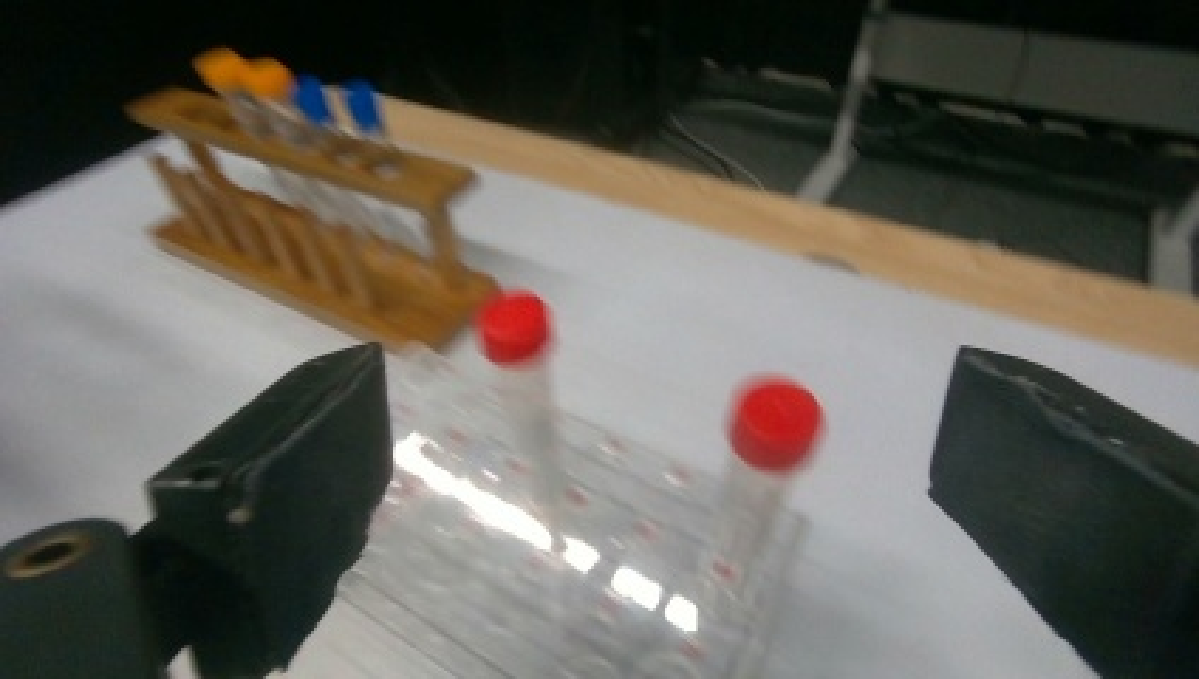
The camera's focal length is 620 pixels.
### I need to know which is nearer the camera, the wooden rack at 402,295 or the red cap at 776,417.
The red cap, I think.

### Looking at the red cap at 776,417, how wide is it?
Around 1.7 cm across.

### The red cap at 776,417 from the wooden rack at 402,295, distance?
About 26.2 cm, straight-line.

